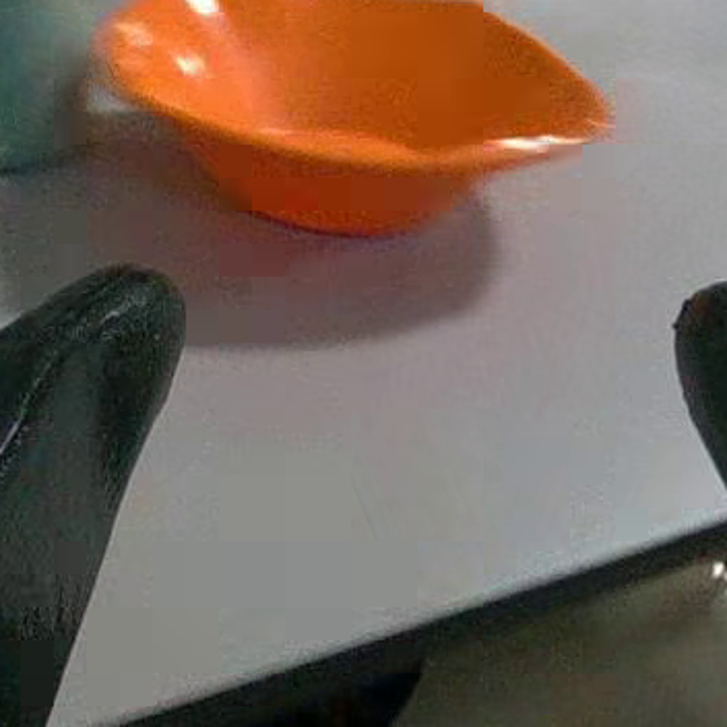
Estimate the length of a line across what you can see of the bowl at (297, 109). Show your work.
Actual span: about 16.6 cm
Edge pixels: (127, 98), (609, 130)
Span in the image = sqrt((609 - 127)^2 + (130 - 98)^2) = 483 px
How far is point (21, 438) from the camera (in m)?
0.065
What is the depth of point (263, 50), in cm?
38.6
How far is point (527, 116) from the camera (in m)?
0.348
